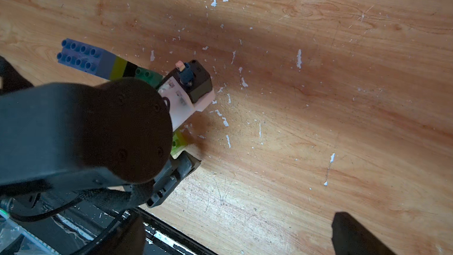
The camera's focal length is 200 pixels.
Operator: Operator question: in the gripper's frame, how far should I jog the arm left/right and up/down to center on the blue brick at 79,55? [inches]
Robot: 7.7 inches to the left and 1.4 inches up
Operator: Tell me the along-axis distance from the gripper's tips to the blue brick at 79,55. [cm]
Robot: roughly 18.3 centimetres
